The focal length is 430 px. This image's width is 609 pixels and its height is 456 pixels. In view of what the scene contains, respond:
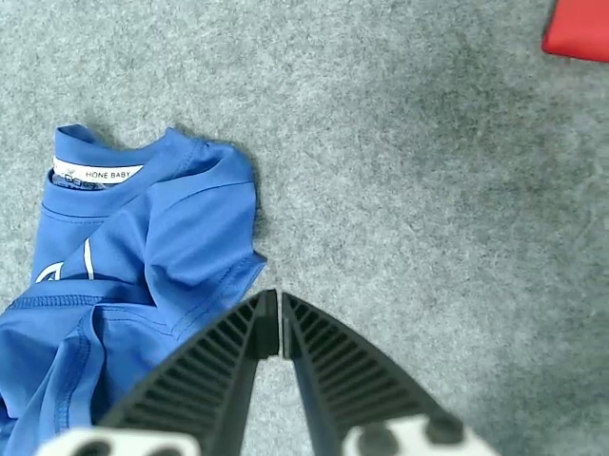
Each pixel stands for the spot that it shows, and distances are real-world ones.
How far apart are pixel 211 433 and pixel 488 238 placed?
213 mm

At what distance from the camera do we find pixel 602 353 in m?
0.24

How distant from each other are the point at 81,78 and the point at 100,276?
0.14 metres

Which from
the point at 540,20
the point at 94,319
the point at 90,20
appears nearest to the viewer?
the point at 540,20

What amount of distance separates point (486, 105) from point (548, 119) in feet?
0.11

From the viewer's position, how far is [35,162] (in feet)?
1.03

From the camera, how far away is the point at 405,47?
10.03 inches

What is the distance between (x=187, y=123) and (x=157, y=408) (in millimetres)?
232

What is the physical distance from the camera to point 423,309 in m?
0.26

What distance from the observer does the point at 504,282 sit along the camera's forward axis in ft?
0.81

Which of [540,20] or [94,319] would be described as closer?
[540,20]

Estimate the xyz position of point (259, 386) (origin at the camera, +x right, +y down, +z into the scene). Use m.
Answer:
(-0.028, 0.103, 0.281)

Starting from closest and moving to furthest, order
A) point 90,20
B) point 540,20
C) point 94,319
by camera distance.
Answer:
point 540,20 → point 94,319 → point 90,20

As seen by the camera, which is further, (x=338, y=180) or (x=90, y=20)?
(x=90, y=20)

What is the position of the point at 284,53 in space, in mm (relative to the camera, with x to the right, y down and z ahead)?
(-12, -110, 271)

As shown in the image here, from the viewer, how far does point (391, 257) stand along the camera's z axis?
0.855 ft

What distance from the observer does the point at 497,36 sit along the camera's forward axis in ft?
0.80

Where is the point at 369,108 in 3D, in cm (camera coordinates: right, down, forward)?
(4.0, -7.3, 26.0)

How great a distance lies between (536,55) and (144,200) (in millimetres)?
246

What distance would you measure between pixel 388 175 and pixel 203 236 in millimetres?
117

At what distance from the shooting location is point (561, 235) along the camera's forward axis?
0.24 m

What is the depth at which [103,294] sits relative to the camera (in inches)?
10.64

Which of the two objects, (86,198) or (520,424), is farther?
(86,198)
